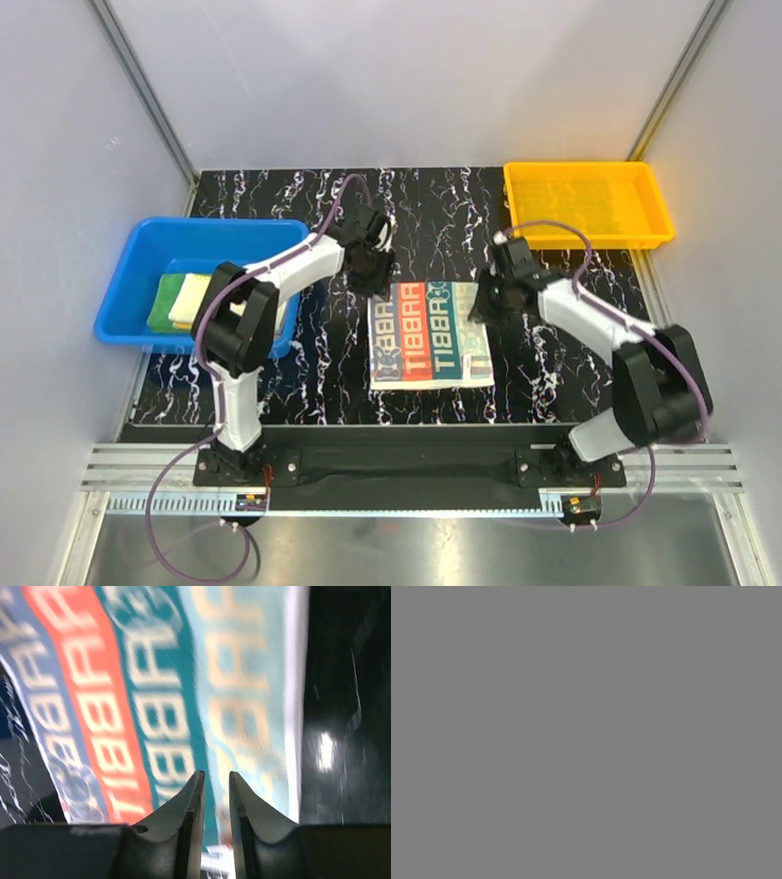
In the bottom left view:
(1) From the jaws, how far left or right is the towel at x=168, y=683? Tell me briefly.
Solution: 34 millimetres to the left or so.
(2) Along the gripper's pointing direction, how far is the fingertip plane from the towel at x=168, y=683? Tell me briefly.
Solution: Looks like 76 millimetres.
